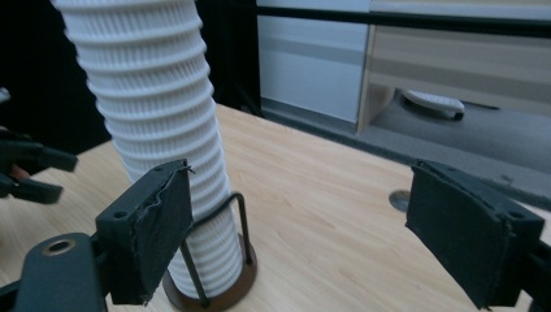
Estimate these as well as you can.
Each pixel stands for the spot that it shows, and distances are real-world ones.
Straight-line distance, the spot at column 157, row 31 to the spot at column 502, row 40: 55.2 inches.
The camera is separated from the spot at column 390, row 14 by 40.7 inches.
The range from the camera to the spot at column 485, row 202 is 2.6 inches.
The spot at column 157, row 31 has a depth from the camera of 5.9 inches.
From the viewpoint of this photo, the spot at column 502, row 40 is 43.4 inches away.
